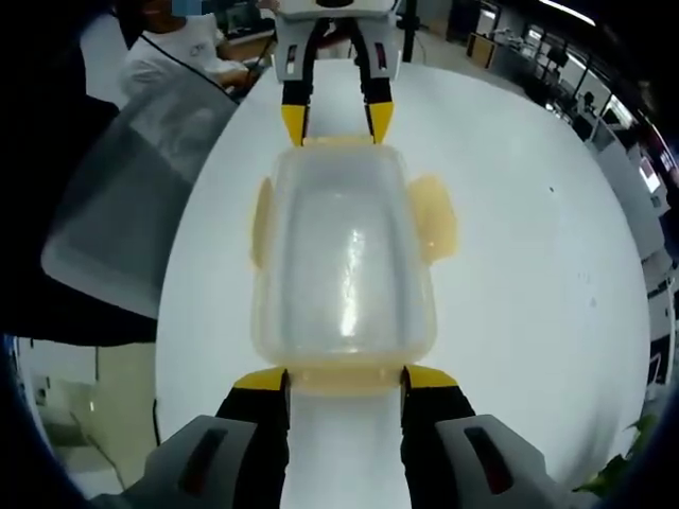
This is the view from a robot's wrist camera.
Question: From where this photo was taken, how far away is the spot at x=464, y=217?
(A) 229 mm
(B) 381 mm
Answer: (A) 229 mm

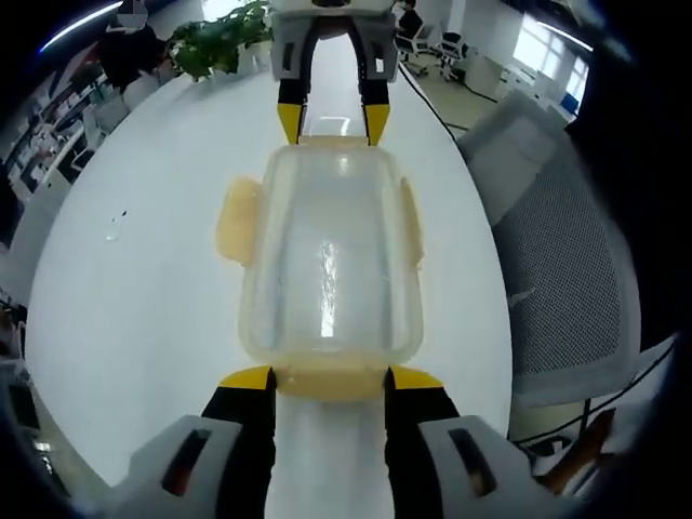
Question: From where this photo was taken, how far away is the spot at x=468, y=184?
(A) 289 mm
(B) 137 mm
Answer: (A) 289 mm

